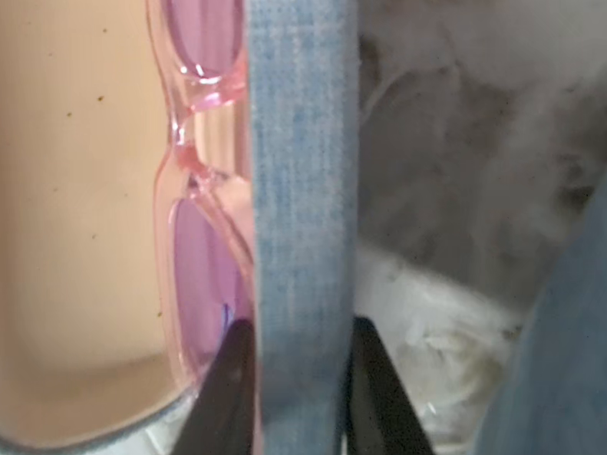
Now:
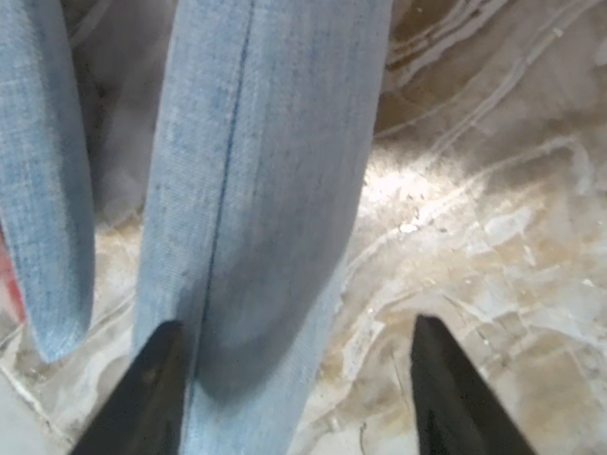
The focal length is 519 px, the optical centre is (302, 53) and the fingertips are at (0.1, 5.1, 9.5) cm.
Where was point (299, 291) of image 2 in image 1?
out of view
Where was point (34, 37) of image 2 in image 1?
[343, 248]
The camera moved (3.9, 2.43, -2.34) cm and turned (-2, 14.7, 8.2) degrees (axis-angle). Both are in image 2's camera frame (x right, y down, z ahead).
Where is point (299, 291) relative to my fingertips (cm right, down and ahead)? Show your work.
In image 1: out of view, so can't triangulate
Estimated depth: about 9.4 cm
Right of the camera: about 0.0 cm
Down from the camera: about 4.0 cm
From the fingertips = (right, down, depth) - fingertips = (0.0, 4.0, 9.4) - (0.1, 5.1, 9.5) = (-0.1, -1.1, -0.1) cm
Between the fingers? maybe
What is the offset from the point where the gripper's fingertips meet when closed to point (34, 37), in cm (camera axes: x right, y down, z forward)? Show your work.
In image 1: (343, 248)
Lens distortion: small
With the camera's turn undone = (343, 248) rotated by (2, -14.7, -8.2) degrees = (236, 230)
Parallax in x = 236 - 34 = 202 px
Pixels from centre = 236 - 302 = -66 px
Depth = (focal length * move right - pixels from centre * move ahead) / parallax = (519 * 3.9 - (-66) * (-2.34)) / 202 = (2024.1 - 154.44) / 202 = 1869.66 / 202 = 9.3 cm
Right of the camera = (x - centre x) * depth / focal length = (34 - 302) * 9.3 / 519 = -4.8 cm
Down from the camera = (y - centre y) * depth / focal length = (37 - 53) * 9.3 / 519 = -0.3 cm
From the fingertips = (right, down, depth) - fingertips = (-4.8, -0.3, 9.3) - (0.1, 5.1, 9.5) = (-4.9, -5.4, -0.2) cm
Between the fingers? no
